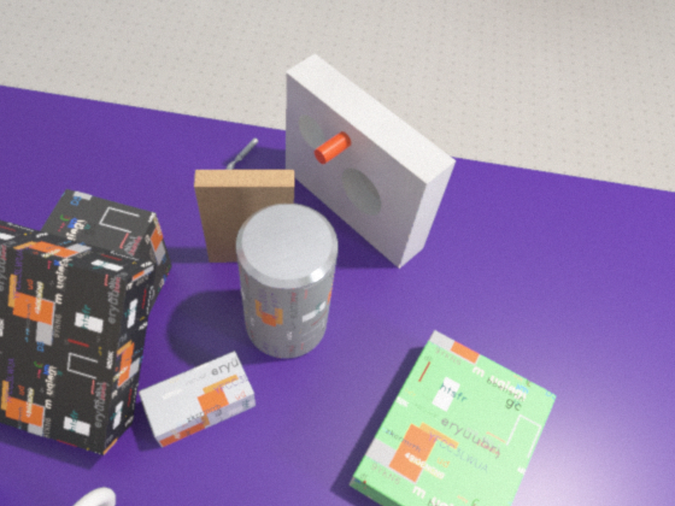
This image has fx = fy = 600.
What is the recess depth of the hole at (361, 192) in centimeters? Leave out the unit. 2
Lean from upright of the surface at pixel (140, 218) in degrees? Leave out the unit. 90
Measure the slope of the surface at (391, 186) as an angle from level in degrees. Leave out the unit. 90
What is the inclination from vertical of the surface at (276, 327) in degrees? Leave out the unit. 0
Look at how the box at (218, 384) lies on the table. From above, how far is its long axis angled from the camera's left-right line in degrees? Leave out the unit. 27
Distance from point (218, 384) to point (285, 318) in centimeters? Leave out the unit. 7
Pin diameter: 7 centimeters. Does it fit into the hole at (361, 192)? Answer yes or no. no
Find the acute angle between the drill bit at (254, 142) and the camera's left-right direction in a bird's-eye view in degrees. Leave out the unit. 58
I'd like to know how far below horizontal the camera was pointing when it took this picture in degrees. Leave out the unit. 57
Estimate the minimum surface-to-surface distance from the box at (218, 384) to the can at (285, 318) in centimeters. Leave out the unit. 2
